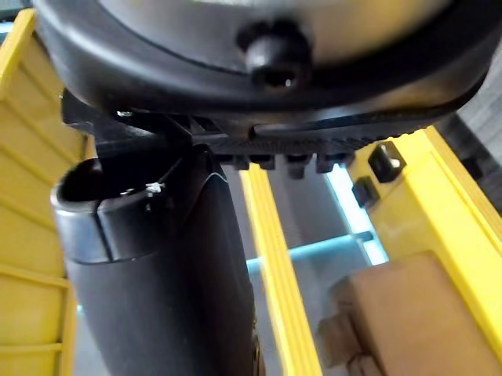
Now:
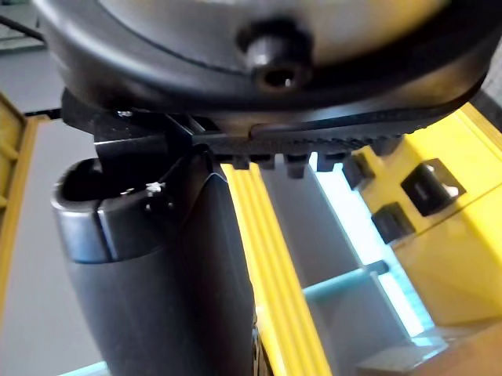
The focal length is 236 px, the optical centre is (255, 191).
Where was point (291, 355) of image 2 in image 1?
[257, 211]
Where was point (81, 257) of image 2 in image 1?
on the gripper
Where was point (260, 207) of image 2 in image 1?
hidden
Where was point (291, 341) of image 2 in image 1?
[258, 206]
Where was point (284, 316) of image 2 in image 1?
[255, 195]
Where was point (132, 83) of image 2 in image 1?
on the gripper
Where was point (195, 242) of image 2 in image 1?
on the gripper
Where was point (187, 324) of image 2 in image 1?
on the gripper
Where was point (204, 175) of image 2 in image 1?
on the gripper
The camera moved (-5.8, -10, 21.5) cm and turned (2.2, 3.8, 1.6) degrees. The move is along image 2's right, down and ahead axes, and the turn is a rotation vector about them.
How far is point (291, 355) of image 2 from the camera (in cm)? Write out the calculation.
Match in image 1: (257, 211)
Lens distortion: small
Without the rotation = (257, 211) rotated by (-2.2, -3.8, -1.6) degrees = (242, 220)
Disparity in y = 220 − 355 = -135 px
Pixels from centre = 220 − 191 = 29 px
Depth = (focal length × move down − pixels from centre × move ahead) / disparity = (236 × (-10) − 29 × 21.5) / (-135) = (-2360 − 623.5) / (-135) = -2983.5 / (-135) = 22.1 cm
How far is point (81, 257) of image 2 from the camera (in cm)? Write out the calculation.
Match in image 1: it moves with the camera, so can't triangulate
Estimated depth ≈ 5.4 cm
